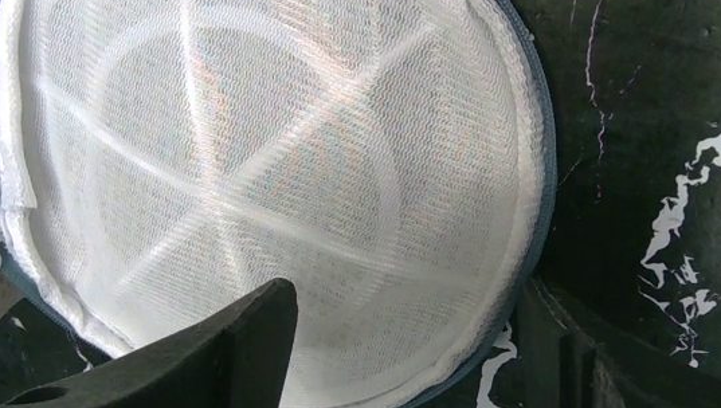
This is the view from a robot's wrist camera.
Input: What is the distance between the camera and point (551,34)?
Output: 12.9 centimetres
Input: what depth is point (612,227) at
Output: 13.6 centimetres
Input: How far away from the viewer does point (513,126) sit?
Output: 13.2 centimetres
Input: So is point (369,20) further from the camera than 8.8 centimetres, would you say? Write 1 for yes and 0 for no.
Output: 1
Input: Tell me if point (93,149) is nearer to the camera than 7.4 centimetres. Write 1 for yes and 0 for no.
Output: 0
